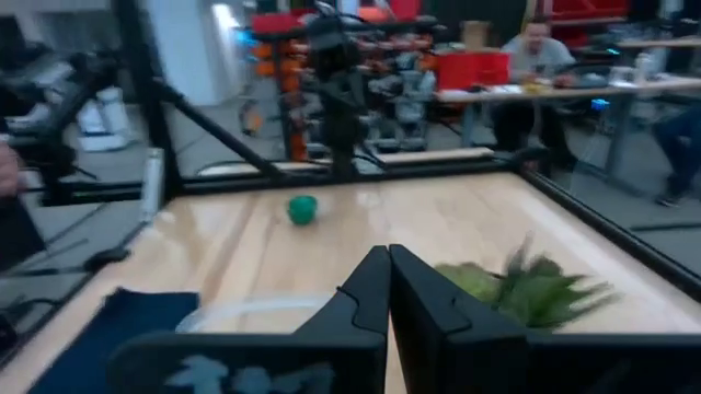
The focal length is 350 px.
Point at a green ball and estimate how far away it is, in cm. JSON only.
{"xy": [301, 208], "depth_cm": 57.1}
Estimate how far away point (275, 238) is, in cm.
54.9
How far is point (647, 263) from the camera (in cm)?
43.2
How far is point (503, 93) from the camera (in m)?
1.986
